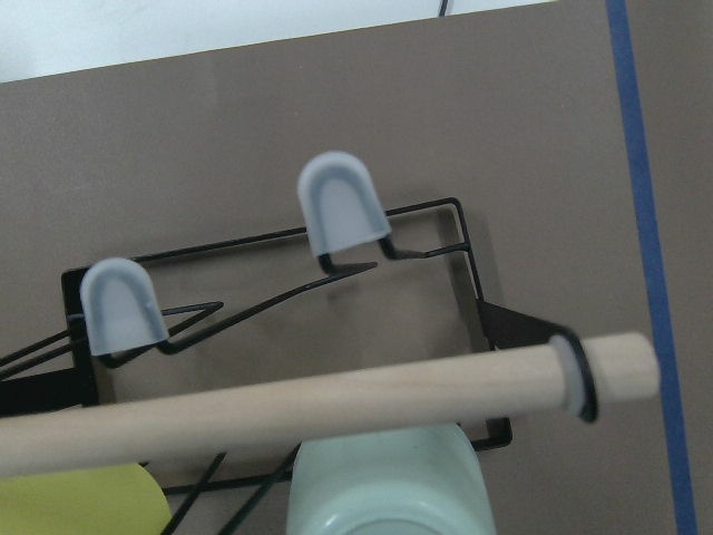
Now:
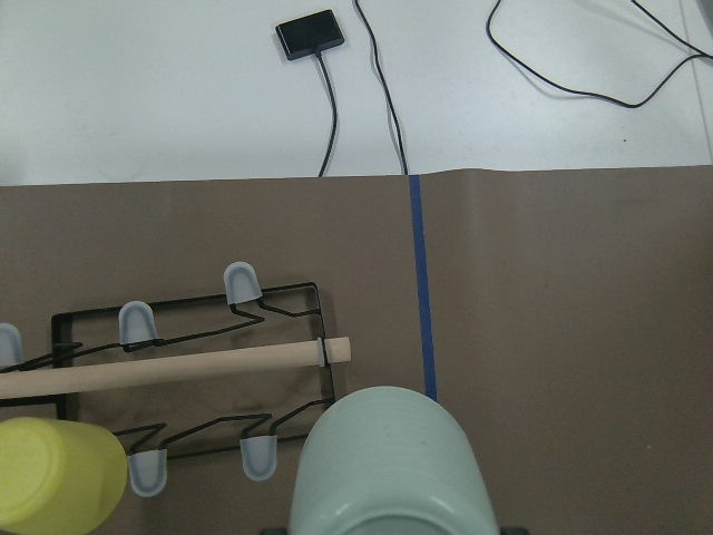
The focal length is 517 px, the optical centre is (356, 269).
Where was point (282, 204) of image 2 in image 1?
[389, 69]
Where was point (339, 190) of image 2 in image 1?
[482, 35]
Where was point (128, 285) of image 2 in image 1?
[164, 222]
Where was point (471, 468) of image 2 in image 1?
out of view
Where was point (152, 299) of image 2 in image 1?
[200, 240]
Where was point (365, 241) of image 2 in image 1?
[535, 118]
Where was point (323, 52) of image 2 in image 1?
out of view
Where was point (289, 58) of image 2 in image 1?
out of view
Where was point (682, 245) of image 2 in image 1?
out of view
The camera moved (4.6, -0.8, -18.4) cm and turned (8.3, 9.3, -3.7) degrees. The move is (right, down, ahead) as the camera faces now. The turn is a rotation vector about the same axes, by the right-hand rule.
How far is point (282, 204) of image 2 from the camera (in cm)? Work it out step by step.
Same point in image 1: (389, 69)
Lens distortion: small
With the camera's turn undone = (389, 69) rotated by (-8.3, -9.3, 3.7) degrees = (315, 151)
Shift in y = 151 - 204 = -53 px
Pixels from centre = 151 - 269 = -118 px
Depth = (focal length * move down - pixels from centre * move ahead) / shift = (517 * (-0.8) - (-118) * (-18.4)) / (-53) = (-413.6 - 2171.2) / (-53) = -2584.8 / (-53) = 48.8 cm
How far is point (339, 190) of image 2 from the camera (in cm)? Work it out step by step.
Same point in image 1: (482, 35)
Lens distortion: small
With the camera's turn undone = (482, 35) rotated by (-8.3, -9.3, 3.7) degrees = (403, 130)
Shift in x = 403 - 339 = 64 px
Pixels from centre = 403 - 356 = 47 px
Depth = (focal length * move right - pixels from centre * move ahead) / shift = (517 * 4.6 - 47 * (-18.4)) / 64 = (2378.2 - (-864.8)) / 64 = 3243 / 64 = 50.7 cm
